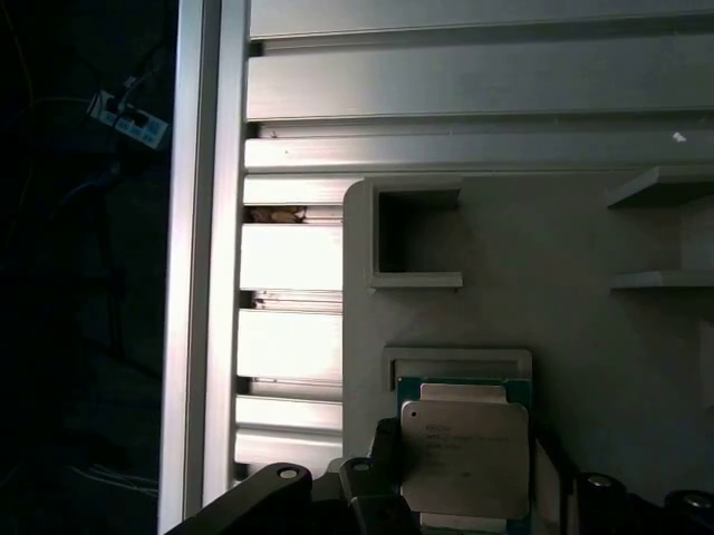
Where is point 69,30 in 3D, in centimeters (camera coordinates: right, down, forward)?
(-77.6, -66.9, 119.0)

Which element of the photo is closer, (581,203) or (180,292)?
(581,203)

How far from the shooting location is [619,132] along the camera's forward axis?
174 millimetres

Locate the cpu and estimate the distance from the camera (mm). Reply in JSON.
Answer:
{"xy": [463, 458], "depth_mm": 130}

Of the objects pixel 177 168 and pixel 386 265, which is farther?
pixel 177 168

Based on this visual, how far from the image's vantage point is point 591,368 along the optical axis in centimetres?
16.8

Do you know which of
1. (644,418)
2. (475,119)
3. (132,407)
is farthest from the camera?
(132,407)

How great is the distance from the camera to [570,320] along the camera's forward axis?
0.170 m

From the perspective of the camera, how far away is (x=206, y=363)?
8.17 inches

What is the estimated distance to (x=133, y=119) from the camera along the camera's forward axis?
113.3 centimetres

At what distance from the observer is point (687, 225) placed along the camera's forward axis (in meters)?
0.161

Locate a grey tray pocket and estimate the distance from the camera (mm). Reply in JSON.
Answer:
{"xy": [459, 362], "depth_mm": 171}

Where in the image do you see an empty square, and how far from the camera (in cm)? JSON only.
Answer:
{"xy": [413, 234], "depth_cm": 18.6}

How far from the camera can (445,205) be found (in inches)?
6.90

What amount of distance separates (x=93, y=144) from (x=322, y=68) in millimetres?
1200

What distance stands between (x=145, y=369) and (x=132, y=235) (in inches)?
13.51

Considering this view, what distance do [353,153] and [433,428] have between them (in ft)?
0.397

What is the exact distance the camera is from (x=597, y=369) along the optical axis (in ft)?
0.548

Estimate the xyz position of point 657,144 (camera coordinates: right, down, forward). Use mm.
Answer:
(118, -52, 171)

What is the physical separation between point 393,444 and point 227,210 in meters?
0.130
